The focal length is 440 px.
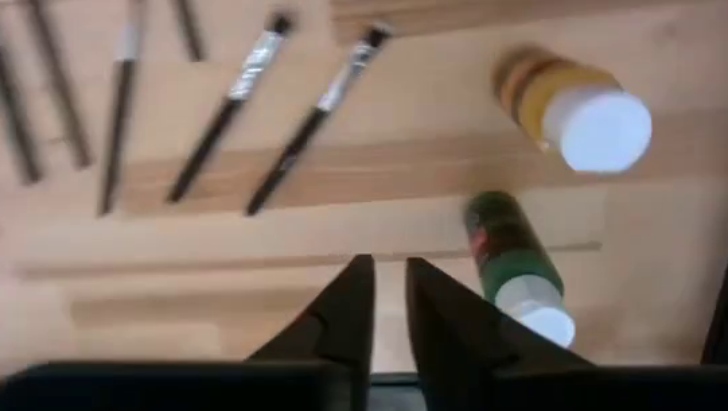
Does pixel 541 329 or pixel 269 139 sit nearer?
pixel 541 329

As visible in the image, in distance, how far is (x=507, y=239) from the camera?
20.6 cm

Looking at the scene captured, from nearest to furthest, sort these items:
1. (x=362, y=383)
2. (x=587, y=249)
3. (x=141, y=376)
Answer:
(x=141, y=376), (x=362, y=383), (x=587, y=249)

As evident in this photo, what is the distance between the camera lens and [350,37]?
0.22m

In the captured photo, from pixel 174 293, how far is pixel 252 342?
6.7cm

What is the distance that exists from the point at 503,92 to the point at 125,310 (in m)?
0.30

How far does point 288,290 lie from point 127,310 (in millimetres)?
126

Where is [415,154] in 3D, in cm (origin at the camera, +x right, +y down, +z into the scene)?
(2.8, -2.9, 24.7)

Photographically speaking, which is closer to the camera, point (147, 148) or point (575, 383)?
point (575, 383)

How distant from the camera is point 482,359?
61mm

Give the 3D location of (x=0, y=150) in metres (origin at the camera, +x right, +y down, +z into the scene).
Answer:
(-0.226, -0.034, 0.264)

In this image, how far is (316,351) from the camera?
0.06 metres

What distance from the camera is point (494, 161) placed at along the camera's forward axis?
246 millimetres

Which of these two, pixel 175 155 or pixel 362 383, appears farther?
pixel 175 155

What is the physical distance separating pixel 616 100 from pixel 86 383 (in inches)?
5.92

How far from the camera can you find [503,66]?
0.728ft

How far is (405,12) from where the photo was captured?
214 millimetres

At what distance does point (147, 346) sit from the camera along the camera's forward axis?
33.4 centimetres

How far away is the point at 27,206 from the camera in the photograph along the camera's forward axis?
282 mm

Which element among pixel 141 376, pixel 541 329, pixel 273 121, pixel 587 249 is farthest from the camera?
pixel 587 249

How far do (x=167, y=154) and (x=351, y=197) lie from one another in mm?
113

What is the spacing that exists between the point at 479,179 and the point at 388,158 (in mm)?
53

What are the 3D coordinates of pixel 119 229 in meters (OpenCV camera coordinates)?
(-0.162, 0.016, 0.286)
